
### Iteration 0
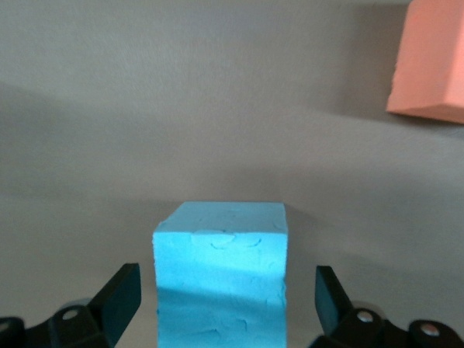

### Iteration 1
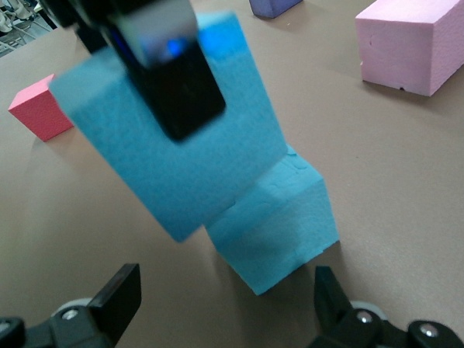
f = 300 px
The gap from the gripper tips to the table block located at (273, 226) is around 3.8 cm.
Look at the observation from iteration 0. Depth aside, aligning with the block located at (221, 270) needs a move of 0.2 cm left and 1.6 cm up.
